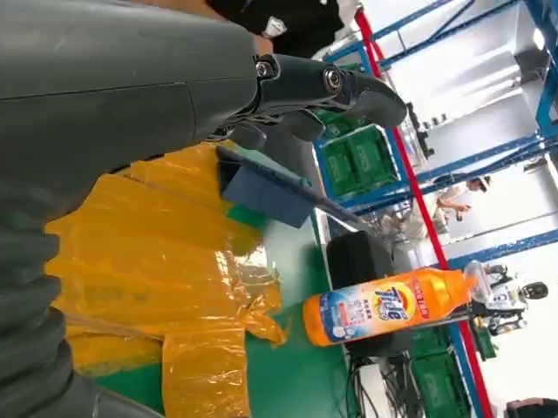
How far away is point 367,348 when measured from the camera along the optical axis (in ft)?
2.458

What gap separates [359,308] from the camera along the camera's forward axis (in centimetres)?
58.7

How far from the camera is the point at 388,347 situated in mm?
741

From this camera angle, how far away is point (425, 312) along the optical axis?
0.545 meters

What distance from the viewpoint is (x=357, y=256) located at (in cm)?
81.4

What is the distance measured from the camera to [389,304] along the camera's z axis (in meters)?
0.567

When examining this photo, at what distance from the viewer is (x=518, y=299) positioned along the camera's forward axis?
3.419 m
